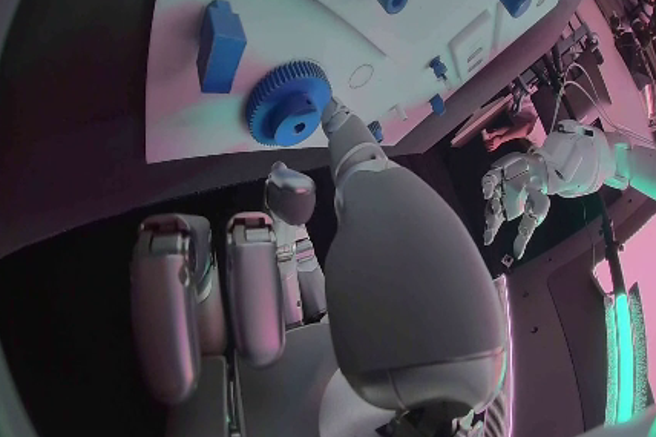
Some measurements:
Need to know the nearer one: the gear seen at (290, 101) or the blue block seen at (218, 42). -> The blue block.
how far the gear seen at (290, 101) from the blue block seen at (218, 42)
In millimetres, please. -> Approximately 62 mm.
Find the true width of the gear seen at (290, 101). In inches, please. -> Approximately 2 in.
